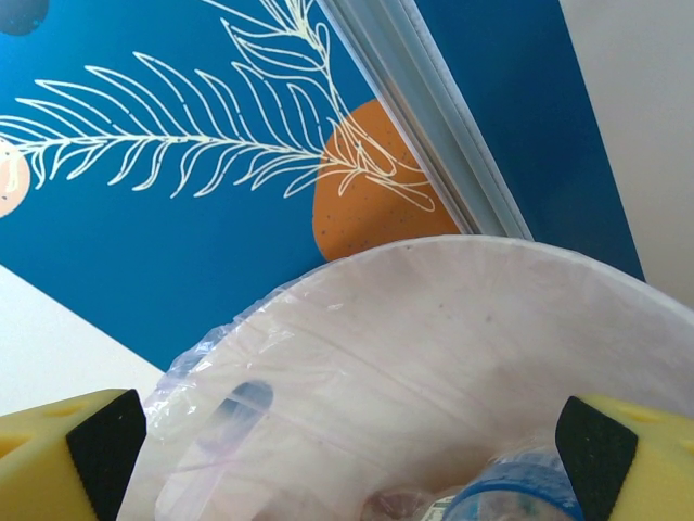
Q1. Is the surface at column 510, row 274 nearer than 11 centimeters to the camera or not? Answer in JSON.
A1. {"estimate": false}

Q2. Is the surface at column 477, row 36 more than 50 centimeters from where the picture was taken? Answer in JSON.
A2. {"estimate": false}

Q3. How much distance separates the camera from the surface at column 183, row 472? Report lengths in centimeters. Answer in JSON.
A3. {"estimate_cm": 23.1}

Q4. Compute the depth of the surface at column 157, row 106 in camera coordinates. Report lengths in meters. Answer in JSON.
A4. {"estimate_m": 0.256}

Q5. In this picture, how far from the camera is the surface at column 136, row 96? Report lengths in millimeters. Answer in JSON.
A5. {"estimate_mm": 249}

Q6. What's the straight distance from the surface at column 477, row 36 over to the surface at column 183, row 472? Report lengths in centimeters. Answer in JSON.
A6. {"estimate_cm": 28.9}

